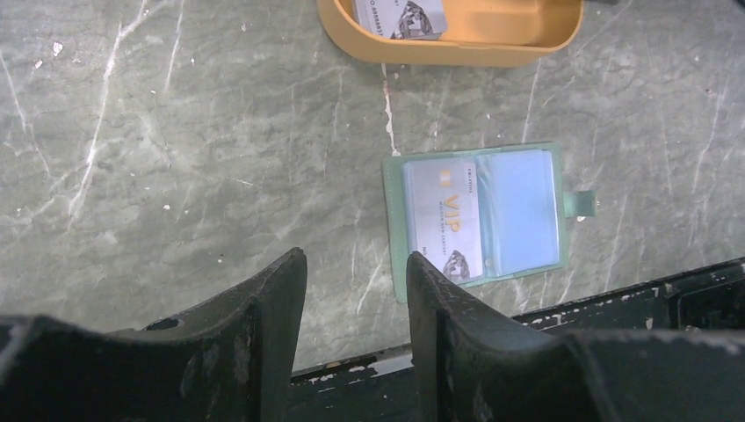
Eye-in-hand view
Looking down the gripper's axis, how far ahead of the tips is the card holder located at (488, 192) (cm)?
Around 11.3 centimeters
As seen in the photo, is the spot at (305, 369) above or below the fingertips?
Below
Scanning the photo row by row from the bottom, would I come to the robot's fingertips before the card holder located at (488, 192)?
Yes
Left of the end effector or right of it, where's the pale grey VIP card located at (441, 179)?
Right
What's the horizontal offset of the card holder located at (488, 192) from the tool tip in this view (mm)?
Right 93 millimeters
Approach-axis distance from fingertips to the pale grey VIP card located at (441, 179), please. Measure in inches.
Around 4.3 inches
